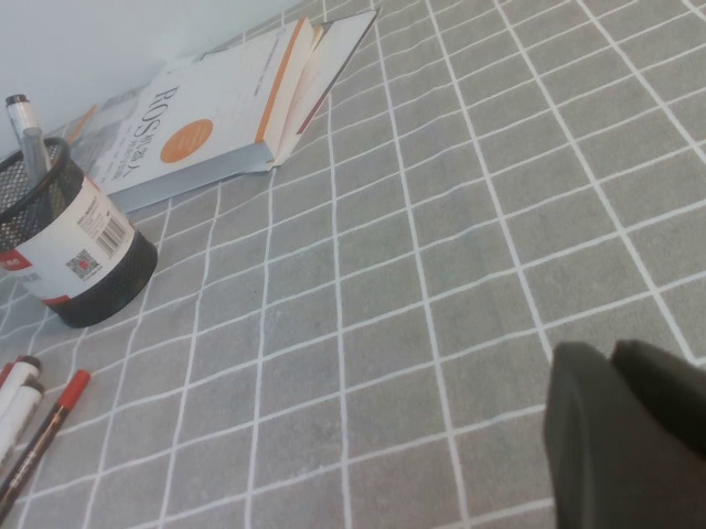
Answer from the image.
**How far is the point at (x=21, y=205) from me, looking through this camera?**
Close to 40.7 centimetres.

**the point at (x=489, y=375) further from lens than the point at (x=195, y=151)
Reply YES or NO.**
NO

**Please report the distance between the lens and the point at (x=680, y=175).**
Approximately 31.8 centimetres.

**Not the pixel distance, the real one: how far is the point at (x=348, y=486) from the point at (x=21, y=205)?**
Roughly 26.5 centimetres.

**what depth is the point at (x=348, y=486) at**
That's 28.9 centimetres.

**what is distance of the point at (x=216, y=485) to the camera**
The depth is 32.4 centimetres.

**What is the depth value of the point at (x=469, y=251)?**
The camera is 35.2 centimetres from the point at (x=469, y=251).

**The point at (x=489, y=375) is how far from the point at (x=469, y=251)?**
It's about 8.2 centimetres.

